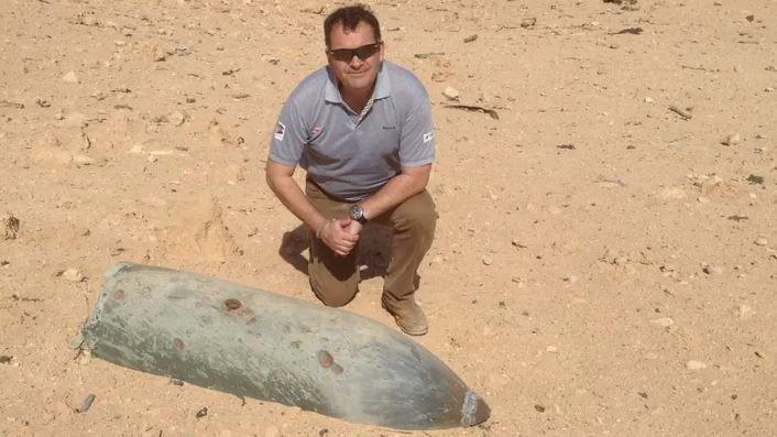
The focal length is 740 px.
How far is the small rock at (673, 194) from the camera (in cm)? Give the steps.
Edges: (660, 194), (686, 193)
Real size ≈ 16.7 cm
Apparent size = sqrt((686 - 660)^2 + (194 - 193)^2) = 26 px
Depth = focal length * real size / apparent size = 740 * 16.7 / 26 = 475.3 cm
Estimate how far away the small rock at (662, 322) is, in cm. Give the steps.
Edges: (651, 322), (674, 322)
Real size ≈ 11.1 cm
Apparent size = 674 - 651 = 23 px
Depth = focal length * real size / apparent size = 740 * 11.1 / 23 = 357.1 cm
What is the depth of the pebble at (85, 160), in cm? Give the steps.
Edges: (72, 159), (95, 159)
Real size ≈ 14.3 cm
Apparent size = 95 - 72 = 23 px
Depth = focal length * real size / apparent size = 740 * 14.3 / 23 = 460.1 cm
